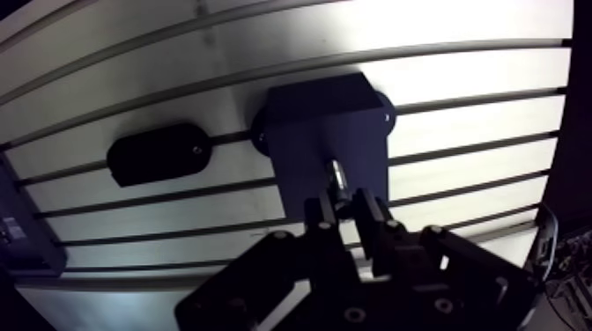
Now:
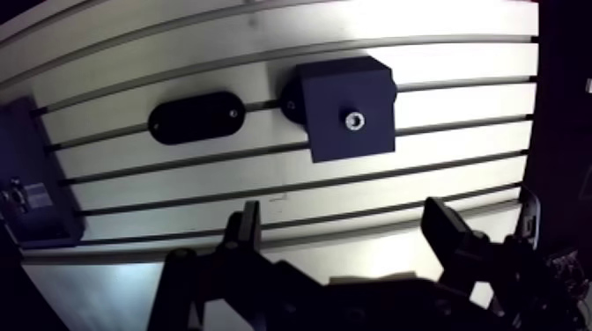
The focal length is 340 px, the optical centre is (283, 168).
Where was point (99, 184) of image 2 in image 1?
[73, 217]
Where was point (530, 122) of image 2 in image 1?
[555, 140]
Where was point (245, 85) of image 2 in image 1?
[209, 115]
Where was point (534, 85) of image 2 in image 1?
[562, 98]
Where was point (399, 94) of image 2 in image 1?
[399, 118]
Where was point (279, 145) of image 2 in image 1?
[257, 178]
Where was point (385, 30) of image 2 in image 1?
[380, 39]
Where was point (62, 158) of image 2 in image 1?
[33, 192]
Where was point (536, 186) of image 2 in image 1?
hidden
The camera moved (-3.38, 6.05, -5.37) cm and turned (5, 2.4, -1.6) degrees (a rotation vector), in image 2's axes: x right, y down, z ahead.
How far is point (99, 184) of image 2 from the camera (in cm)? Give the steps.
Match in image 1: (73, 217)
Lens distortion: too large to triangulate
Depth ~ 37.9 cm
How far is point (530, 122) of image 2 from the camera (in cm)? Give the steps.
Match in image 1: (555, 140)
Lens distortion: too large to triangulate
Depth ~ 34.6 cm
